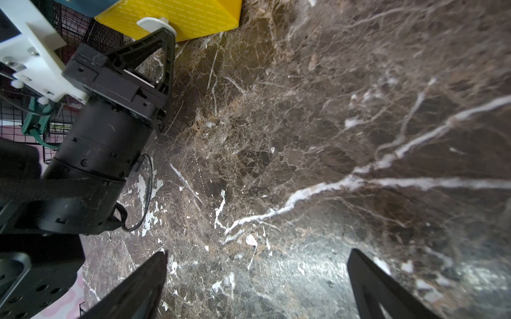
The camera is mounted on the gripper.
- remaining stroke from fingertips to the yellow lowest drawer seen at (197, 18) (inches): 6
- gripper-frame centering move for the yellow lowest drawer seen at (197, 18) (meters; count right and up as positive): (-0.06, 0.13)
